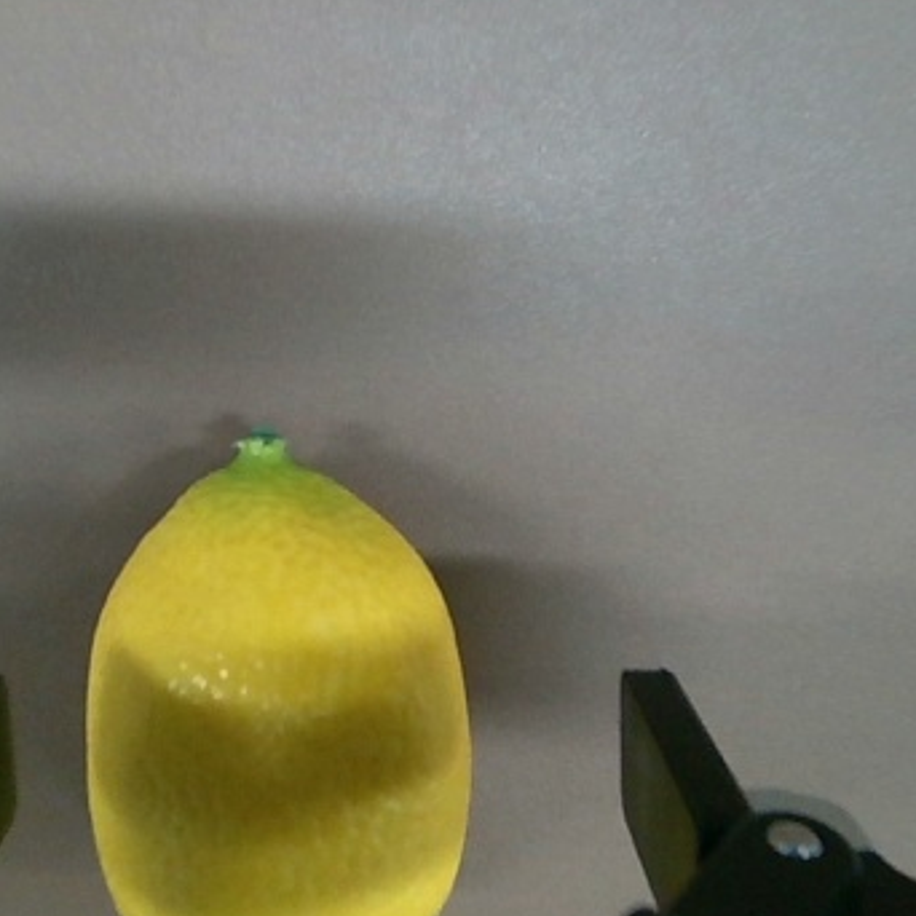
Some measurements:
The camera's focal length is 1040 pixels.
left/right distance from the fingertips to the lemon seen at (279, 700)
Left by 0.5 centimeters.

